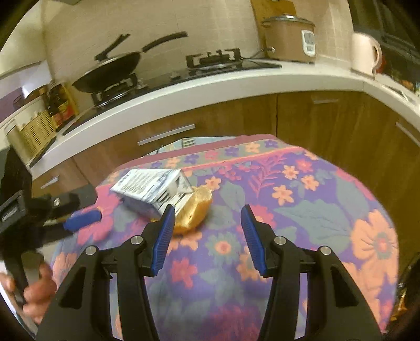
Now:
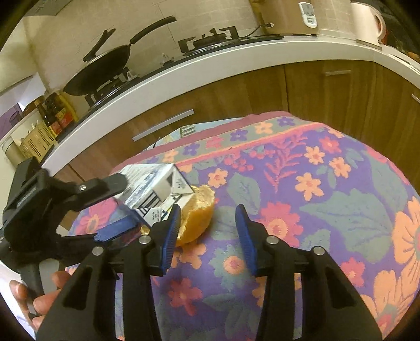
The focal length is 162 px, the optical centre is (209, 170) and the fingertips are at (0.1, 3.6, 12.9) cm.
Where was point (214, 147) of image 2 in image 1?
[211, 159]
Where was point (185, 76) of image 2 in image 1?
[191, 95]
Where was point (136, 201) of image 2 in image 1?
[154, 197]
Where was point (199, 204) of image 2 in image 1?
[198, 201]
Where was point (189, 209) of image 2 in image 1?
[190, 205]
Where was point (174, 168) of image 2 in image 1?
[181, 173]
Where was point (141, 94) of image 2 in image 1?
[150, 105]
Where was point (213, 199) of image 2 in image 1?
[210, 197]
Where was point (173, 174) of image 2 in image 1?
[180, 178]
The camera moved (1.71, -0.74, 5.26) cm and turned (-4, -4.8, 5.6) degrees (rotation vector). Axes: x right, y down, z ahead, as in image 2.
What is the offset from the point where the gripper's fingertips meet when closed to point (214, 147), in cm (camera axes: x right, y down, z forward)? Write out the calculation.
In image 1: (211, 159)
Lens distortion: small
Without the rotation = (211, 159) rotated by (4, 4.8, -5.6) degrees = (223, 147)
Parallax in x = 223 - 214 = 9 px, too small to triangulate
Depth by eye ~ 23.4 cm
Right of the camera = (x - centre x) * depth / focal length = (214 - 209) * 23.4 / 162 = 0.7 cm
Down from the camera = (y - centre y) * depth / focal length = (147 - 170) * 23.4 / 162 = -3.3 cm
Offset = (right, down, depth) - fingertips = (0.7, -3.3, 23.4) - (0.1, 3.6, 12.9) = (0.6, -6.9, 10.5) cm
Would the fingertips close on that exact spot? no
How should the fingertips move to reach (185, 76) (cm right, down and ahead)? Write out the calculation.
In image 1: (191, 95)
Lens distortion: too large to triangulate
Depth by eye ~ 25.8 cm
Right of the camera ~ -4.4 cm
Down from the camera ~ -17.2 cm
Offset = (right, down, depth) - fingertips = (-4.4, -17.2, 25.8) - (0.1, 3.6, 12.9) = (-4.5, -20.8, 12.9) cm
Would the fingertips close on that exact spot? no
